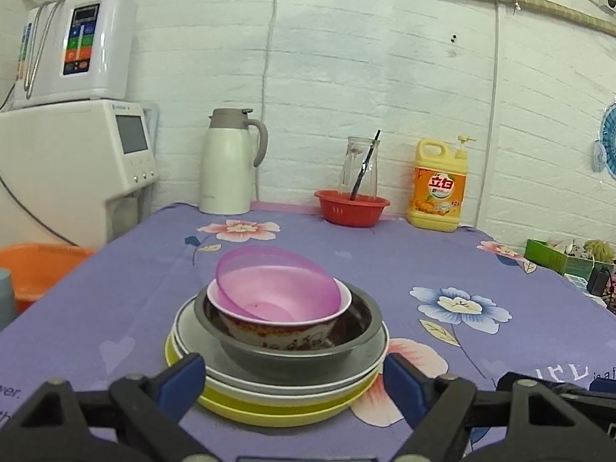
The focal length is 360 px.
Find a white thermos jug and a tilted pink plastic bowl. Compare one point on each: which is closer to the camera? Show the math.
White thermos jug: at (229, 162), depth ≈ 80.1 cm
Tilted pink plastic bowl: at (278, 283), depth ≈ 31.3 cm
Depths: 31.3 < 80.1
Closer to the camera: tilted pink plastic bowl
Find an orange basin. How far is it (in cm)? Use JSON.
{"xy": [25, 274], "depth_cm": 69.2}
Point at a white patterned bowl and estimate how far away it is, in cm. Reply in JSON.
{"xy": [282, 332], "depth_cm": 23.5}
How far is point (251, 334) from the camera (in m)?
0.24
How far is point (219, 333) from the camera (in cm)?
23.4
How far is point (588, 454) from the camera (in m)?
0.05
